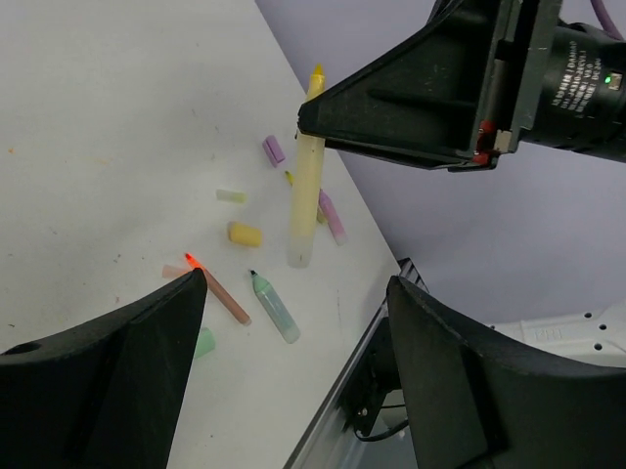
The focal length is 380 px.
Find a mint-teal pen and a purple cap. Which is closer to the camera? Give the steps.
Mint-teal pen: at (266, 293), depth ≈ 46.4 cm
Purple cap: at (275, 153), depth ≈ 56.1 cm
Depths: 46.4 < 56.1
Answer: mint-teal pen
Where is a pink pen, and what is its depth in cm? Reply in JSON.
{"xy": [335, 227], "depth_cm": 63.3}
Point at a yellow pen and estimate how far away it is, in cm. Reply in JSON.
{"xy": [309, 161], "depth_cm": 19.1}
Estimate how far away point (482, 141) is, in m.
0.178
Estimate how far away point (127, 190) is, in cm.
38.1
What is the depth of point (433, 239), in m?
0.770
